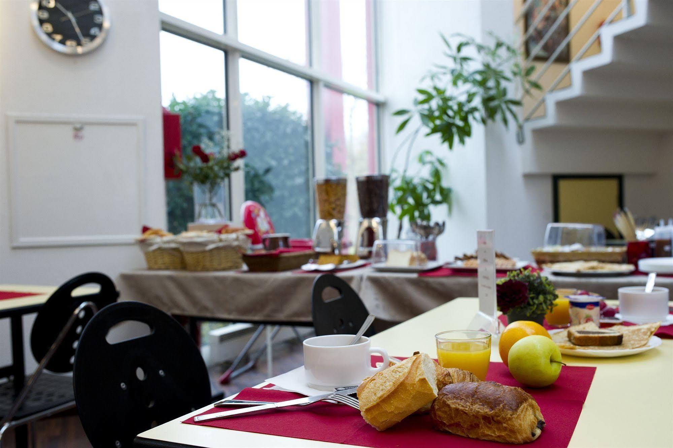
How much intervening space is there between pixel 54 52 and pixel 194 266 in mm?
1369

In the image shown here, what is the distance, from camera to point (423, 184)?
5461 mm

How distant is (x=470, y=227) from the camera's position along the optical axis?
541 cm

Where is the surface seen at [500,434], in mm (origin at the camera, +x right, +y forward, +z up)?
(189, 695, -243)

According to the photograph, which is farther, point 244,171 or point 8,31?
point 244,171

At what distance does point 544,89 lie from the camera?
17.6ft

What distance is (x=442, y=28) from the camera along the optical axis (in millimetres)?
5637

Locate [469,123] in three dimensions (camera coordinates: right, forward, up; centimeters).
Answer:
(109, 492, 82)

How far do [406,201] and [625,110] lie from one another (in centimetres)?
203

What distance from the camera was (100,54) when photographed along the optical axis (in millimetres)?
3312

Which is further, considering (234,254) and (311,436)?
(234,254)

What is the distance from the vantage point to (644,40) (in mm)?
4273

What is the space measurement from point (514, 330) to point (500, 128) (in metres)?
4.43

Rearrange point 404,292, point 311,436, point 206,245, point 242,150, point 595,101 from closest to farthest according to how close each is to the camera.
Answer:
point 311,436 < point 404,292 < point 206,245 < point 242,150 < point 595,101

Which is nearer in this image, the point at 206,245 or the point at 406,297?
the point at 406,297

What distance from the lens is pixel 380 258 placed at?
8.87ft

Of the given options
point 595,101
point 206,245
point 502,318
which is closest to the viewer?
point 502,318

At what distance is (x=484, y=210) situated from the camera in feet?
17.1

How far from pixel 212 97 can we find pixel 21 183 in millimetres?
1482

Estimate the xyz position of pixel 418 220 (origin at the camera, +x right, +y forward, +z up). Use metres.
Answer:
(0.75, 5.47, 0.03)

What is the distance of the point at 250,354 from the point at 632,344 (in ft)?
11.8

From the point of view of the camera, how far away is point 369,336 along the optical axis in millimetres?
1859

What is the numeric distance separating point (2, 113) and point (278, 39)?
7.69 feet
